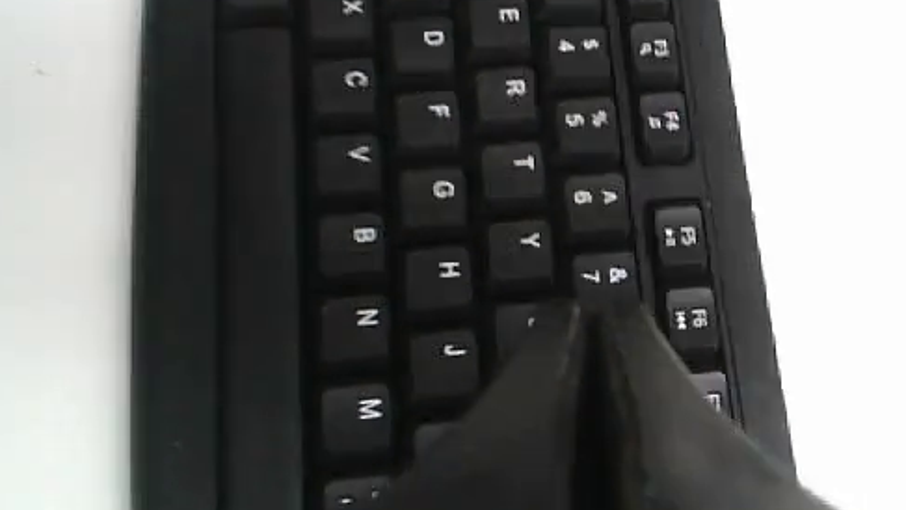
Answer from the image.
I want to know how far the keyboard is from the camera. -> 22 cm
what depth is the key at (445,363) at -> 20 cm
